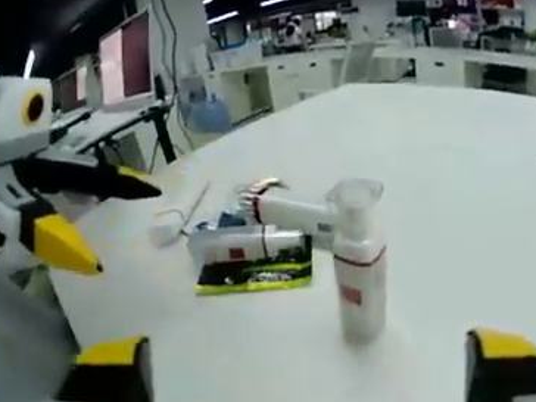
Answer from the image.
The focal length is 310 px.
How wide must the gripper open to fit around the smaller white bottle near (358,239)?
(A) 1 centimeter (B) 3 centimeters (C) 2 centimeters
B

